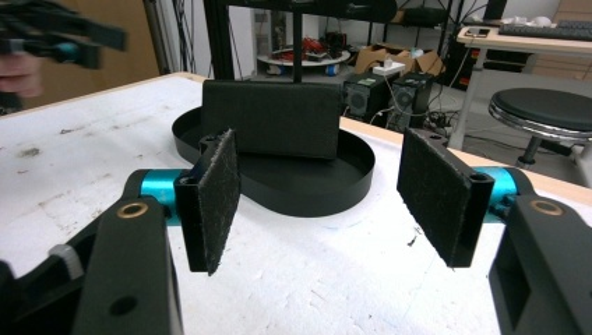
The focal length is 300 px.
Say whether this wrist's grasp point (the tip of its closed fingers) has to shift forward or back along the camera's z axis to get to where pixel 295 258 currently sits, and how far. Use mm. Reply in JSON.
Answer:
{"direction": "forward", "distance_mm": 149}

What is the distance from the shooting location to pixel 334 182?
0.354 m

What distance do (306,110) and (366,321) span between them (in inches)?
9.84

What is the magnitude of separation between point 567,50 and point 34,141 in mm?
1490

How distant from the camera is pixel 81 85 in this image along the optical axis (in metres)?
1.618

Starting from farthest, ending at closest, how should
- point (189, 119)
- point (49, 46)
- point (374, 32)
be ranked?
point (374, 32) > point (189, 119) > point (49, 46)

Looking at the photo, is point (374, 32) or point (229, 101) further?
point (374, 32)

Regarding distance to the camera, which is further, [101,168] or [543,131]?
[543,131]

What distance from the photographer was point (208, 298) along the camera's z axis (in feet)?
0.755

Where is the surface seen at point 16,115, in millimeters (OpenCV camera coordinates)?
(-499, -93, 537)

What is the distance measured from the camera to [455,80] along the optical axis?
246.0cm

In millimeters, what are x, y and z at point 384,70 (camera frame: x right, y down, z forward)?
(502, -547, 1715)

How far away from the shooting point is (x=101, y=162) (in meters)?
0.397

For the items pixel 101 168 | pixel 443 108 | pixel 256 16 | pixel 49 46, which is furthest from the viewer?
pixel 256 16

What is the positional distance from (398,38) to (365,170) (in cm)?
332.0

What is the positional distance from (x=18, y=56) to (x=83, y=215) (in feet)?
0.551

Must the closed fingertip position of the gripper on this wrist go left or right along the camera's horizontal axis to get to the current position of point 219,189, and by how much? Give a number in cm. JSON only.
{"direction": "left", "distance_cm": 3.1}

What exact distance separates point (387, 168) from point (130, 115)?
17.50 inches

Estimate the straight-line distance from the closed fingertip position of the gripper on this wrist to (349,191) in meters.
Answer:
0.196

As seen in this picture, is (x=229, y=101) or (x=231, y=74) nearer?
(x=229, y=101)

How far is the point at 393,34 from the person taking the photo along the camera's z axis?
3238mm

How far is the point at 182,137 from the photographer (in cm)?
44.3

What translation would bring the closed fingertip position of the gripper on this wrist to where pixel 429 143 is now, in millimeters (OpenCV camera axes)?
(33, -14, -18)

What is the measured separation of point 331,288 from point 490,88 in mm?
1741

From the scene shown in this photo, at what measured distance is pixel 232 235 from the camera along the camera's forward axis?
28.5 centimetres

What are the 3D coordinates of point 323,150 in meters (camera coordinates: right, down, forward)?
(0.034, -0.021, 0.382)

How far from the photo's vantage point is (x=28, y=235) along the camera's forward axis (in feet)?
0.939
